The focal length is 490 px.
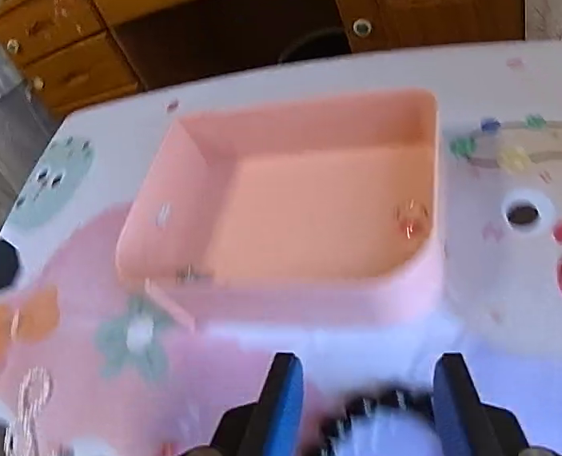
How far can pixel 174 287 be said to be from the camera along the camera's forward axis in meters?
0.238

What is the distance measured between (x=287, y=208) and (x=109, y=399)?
163mm

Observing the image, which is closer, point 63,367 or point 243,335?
point 243,335

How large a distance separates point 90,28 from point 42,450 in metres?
0.942

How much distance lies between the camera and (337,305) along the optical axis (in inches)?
8.60

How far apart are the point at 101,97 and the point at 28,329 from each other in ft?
3.044

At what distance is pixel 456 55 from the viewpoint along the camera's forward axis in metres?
0.339

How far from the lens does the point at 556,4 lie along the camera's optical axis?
55.1 centimetres

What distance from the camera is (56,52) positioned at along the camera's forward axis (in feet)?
3.392

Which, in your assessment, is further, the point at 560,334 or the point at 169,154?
the point at 169,154

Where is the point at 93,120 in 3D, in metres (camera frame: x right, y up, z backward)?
(-0.201, 0.112, -0.484)

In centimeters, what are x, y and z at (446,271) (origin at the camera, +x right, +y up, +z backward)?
(8.4, -2.2, -23.9)

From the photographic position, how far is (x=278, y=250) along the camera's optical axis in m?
0.287

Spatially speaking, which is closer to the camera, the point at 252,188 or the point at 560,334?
the point at 560,334

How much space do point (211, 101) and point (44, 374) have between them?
25.8cm

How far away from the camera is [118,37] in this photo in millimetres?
988

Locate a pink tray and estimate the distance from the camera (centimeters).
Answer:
[430, 281], 21.7 centimeters

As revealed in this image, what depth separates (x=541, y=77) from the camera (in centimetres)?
29.6
